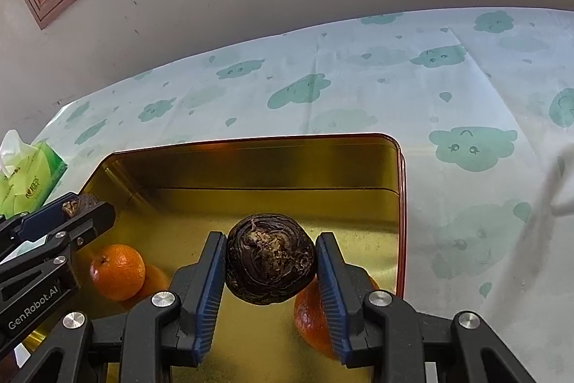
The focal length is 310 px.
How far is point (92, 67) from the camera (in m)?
0.72
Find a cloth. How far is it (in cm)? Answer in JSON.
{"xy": [528, 122], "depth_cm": 17.3}
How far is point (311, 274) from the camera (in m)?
0.11
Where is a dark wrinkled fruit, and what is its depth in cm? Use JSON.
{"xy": [271, 261], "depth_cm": 10.7}
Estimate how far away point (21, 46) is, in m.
0.71
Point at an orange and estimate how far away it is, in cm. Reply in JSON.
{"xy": [117, 268], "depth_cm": 17.6}
